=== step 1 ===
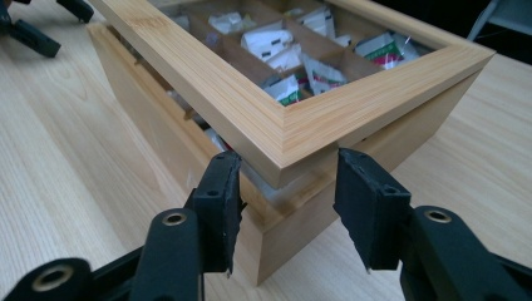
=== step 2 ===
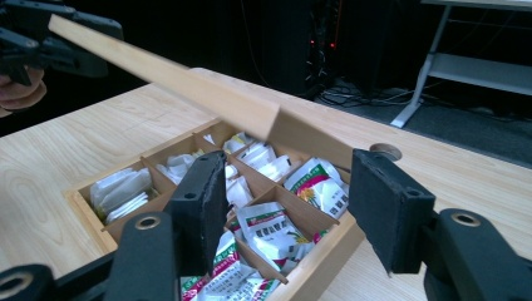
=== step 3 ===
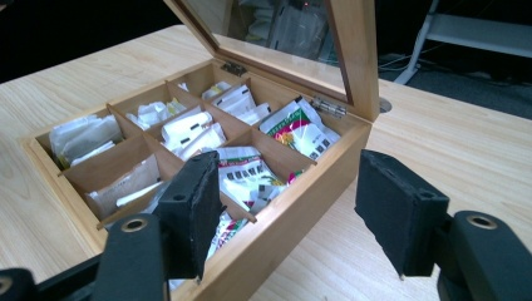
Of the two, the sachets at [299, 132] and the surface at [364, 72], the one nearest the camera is the surface at [364, 72].
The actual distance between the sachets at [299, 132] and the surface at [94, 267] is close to 22 cm.
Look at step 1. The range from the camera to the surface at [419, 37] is 23 cm.
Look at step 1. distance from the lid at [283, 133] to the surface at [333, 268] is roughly 12 cm
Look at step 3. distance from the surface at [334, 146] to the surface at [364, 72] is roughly 6 cm
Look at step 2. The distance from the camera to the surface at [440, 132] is 168 cm.
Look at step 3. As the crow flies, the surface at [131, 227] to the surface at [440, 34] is 207 cm.
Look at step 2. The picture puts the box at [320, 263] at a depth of 20 cm.
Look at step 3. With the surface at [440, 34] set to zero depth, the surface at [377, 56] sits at 39 cm.
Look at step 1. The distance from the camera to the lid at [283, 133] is 10 cm.
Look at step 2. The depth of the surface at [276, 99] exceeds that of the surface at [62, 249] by 29 cm.
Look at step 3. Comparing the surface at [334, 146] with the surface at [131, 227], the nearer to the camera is the surface at [131, 227].
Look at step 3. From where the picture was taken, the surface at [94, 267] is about 6 cm away.
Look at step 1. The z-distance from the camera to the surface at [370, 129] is 12 cm.
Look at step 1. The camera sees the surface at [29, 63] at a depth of 30 cm.
